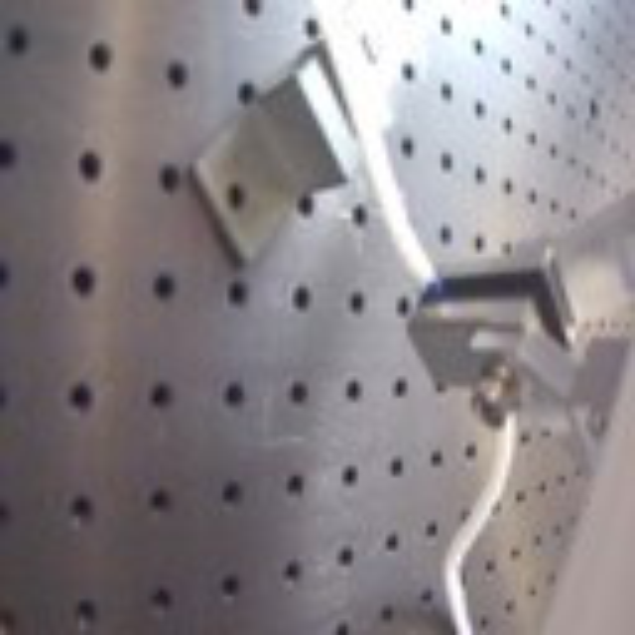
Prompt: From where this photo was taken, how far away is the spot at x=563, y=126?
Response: 29.2 centimeters

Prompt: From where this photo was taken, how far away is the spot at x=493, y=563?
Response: 26.1 centimeters

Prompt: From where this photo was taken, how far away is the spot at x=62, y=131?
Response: 13.1 centimeters

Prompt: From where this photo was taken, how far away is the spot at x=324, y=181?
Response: 16.3 centimeters

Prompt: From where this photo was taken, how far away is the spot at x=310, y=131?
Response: 15.3 centimeters

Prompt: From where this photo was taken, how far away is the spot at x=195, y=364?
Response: 15.8 centimeters

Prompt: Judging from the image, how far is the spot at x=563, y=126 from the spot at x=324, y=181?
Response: 20.5 centimeters

